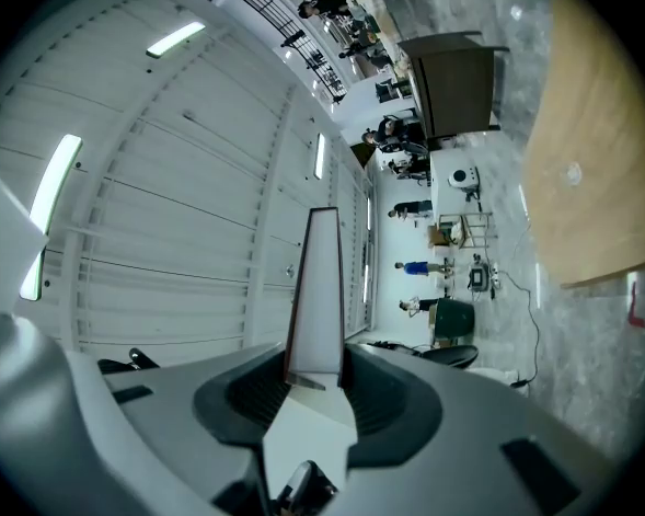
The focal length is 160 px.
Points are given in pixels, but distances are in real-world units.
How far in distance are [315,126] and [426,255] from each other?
446.9cm

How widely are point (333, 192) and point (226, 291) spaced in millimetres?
2973

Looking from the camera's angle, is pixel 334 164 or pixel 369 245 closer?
pixel 334 164

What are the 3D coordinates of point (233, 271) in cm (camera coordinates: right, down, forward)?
(-98.1, 14.3, 169.4)

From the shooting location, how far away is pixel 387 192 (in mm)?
5161

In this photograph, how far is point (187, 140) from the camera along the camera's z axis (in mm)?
1196

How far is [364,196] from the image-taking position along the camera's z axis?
484.7cm

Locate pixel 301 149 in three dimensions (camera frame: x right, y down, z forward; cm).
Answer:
(-37.5, -201.2, 275.2)

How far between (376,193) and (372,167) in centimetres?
105.1

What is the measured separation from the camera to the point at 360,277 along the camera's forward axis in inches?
182.65

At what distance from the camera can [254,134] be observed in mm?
1892

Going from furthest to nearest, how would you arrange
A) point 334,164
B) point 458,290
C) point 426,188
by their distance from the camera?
point 426,188 → point 334,164 → point 458,290

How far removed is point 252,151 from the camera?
1885 mm

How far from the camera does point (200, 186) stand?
1378 millimetres

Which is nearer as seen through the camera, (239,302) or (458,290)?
(239,302)

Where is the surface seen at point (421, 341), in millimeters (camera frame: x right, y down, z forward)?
(2742, 2290, 3921)

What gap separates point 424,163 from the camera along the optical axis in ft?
11.41

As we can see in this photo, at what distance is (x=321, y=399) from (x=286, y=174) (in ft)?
10.70

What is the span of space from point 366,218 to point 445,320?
3.66m

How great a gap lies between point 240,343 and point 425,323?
467.8 centimetres

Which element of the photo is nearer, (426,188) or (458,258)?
(458,258)

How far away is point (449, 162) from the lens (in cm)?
186.6

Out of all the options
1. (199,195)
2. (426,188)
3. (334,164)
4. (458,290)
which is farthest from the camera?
(426,188)
